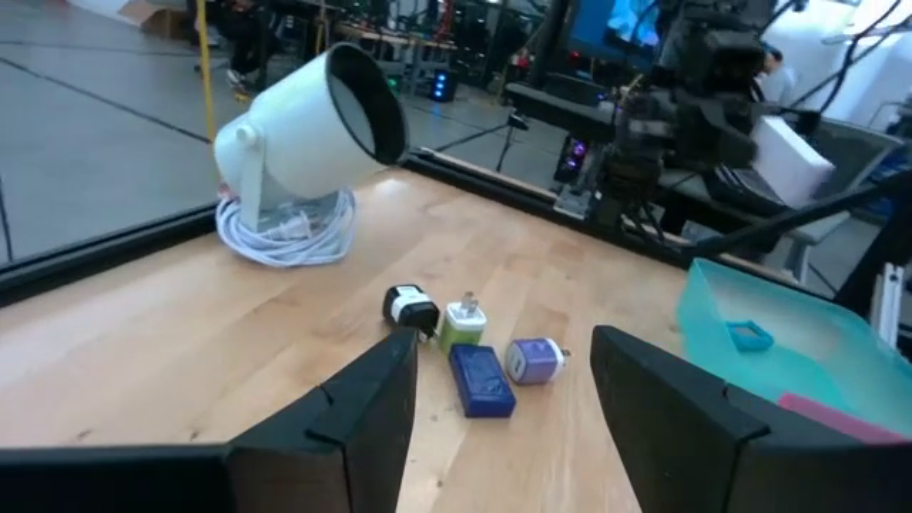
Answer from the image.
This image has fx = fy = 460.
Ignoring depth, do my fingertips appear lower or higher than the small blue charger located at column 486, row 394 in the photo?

Higher.

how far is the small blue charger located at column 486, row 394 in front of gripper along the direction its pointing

6.8 in.

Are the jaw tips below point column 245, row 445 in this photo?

No.

